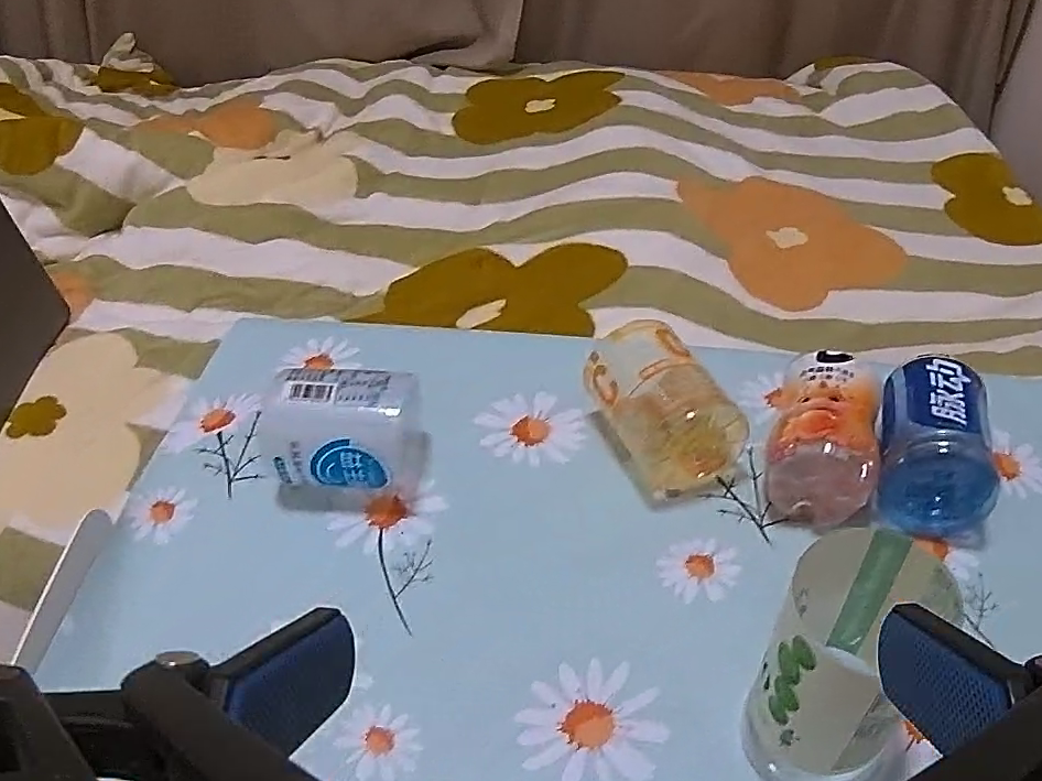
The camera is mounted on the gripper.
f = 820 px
Under the rule 'ignore the green-label cup at (x=837, y=668) unless it is the farther of it and the yellow cup at (x=666, y=420) from the lens', is the green-label cup at (x=837, y=668) ignored?
Answer:
yes
If a cursor moved straight across the picture from left to right, would it pass the white-blue cup at (x=342, y=436) before the orange cup at (x=821, y=436)?
Answer:
yes
If the orange cup at (x=821, y=436) were slid straight up to the top edge of the photo, would it still be in the right half?
Answer:
yes
To have a horizontal scan of the image reach the green-label cup at (x=837, y=668) only after the yellow cup at (x=666, y=420), should it begin at the right or left edge?
Answer:
left
Tapping the yellow cup at (x=666, y=420) on its right side as the camera sees it: will that move the yellow cup at (x=666, y=420) away from the green-label cup at (x=837, y=668)?
Answer:
yes
A tight bounding box around the blue cup at (x=936, y=447) must grow to also include the white-blue cup at (x=342, y=436). Which side edge has to be pushed outward, the right or left one?
Answer:
left
